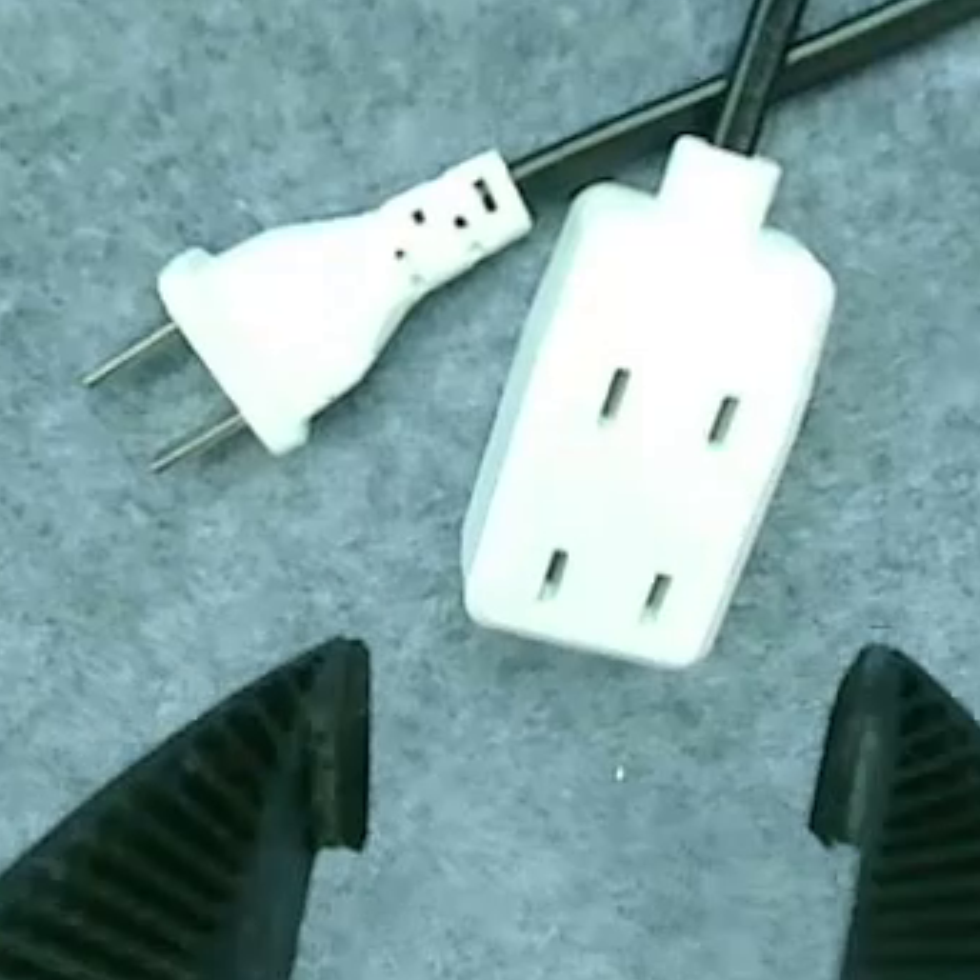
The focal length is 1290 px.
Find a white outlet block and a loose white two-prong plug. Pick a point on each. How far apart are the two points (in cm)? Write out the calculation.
White outlet block: at (650, 421), depth ~ 14.4 cm
Loose white two-prong plug: at (287, 312), depth ~ 15.2 cm
Offset across the image ~ 4.4 cm
Depth offset = 15.2 - 14.4 = 0.8 cm
Straight-line distance = sqrt(offset across the image**2 + depth offset**2) = sqrt(4.4**2 + 0.8**2) = 4.5 cm
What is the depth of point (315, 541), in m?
0.175
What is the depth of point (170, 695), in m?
0.185
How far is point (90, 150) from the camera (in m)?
0.154
